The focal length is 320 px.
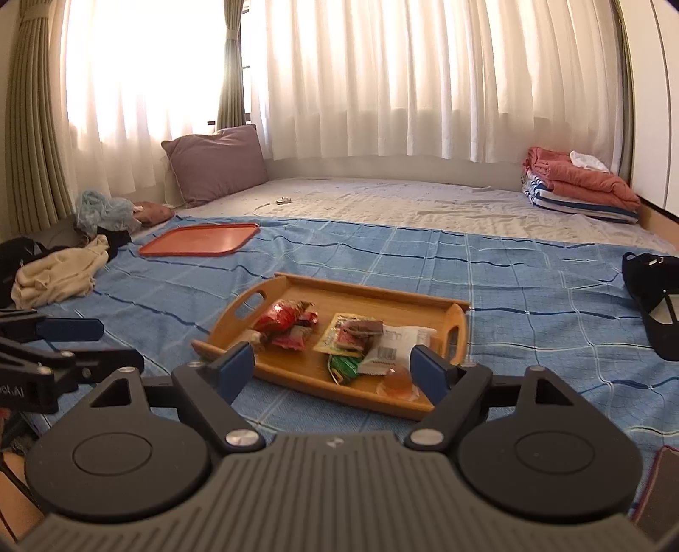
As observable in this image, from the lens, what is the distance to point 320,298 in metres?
0.571

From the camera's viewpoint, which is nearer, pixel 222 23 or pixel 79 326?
pixel 79 326

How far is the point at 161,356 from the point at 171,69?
1.607 meters

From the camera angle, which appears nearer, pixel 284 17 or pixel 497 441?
pixel 497 441

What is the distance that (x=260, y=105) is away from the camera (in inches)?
70.00

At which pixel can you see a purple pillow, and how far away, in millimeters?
[216, 161], 1525 millimeters

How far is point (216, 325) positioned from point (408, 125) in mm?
1487

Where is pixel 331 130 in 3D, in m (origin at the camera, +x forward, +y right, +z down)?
(1.700, -0.030, -0.806)

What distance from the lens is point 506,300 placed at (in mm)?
531

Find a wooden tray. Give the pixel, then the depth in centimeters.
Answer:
[373, 297], 56.2 centimeters

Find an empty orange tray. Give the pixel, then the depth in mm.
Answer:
(199, 240), 928 mm

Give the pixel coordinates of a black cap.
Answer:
[653, 297]

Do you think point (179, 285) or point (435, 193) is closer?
point (179, 285)

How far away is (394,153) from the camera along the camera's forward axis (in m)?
1.631

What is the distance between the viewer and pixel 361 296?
1.869 ft

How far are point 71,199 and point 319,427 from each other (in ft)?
4.269

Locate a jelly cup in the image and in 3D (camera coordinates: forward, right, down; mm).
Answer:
[396, 384], at (348, 70, 131)

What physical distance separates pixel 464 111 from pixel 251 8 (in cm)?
150.4

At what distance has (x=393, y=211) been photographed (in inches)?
44.70

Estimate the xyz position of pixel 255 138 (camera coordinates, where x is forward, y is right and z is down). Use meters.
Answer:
(1.775, -0.496, -0.809)

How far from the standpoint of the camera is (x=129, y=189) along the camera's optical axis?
1.200 meters

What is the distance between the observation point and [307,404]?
1.172ft
